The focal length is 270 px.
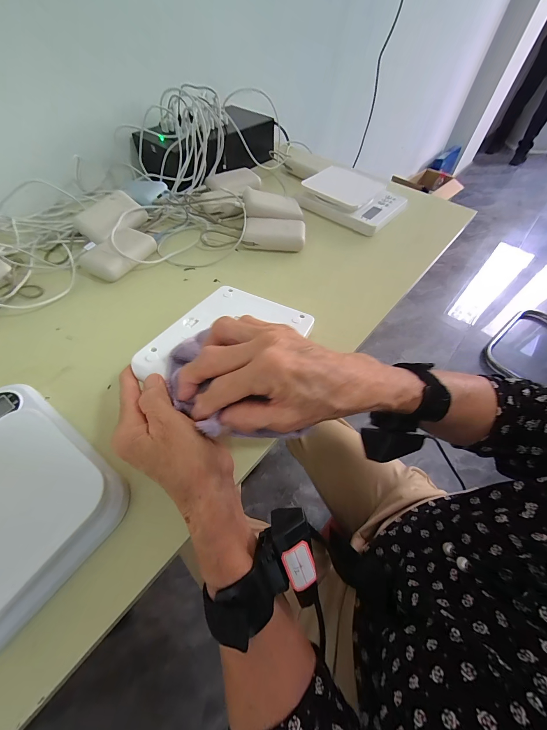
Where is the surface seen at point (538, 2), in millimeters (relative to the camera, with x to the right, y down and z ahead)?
(1472, -2010, 1503)

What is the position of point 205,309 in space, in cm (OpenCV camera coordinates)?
(-8.0, -6.5, 31.8)

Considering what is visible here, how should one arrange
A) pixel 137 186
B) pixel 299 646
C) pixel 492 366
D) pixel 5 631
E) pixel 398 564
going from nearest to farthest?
pixel 5 631, pixel 299 646, pixel 398 564, pixel 137 186, pixel 492 366

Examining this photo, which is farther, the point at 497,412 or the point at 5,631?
the point at 497,412

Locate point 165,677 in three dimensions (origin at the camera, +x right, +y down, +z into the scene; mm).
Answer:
(-275, 793, 688)

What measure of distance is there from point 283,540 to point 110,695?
0.884m

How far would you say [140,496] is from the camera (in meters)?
0.242

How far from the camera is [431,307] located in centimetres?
144.6

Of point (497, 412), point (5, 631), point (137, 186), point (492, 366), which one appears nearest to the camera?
point (5, 631)

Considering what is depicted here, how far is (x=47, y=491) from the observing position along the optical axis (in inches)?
8.41

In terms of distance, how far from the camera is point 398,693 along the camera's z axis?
0.643 feet

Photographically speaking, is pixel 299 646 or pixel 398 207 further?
pixel 398 207

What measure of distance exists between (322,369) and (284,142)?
2.561ft

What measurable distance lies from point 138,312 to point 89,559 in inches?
10.84

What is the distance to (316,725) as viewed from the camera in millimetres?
186

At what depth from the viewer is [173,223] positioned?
1.638 ft

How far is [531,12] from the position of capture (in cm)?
152.1

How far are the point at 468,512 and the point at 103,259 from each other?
1.795 ft

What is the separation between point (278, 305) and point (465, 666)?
0.342 m

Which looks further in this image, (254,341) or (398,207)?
(398,207)

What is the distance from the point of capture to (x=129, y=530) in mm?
229

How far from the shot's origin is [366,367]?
0.735ft

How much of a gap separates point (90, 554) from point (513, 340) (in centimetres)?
171.8
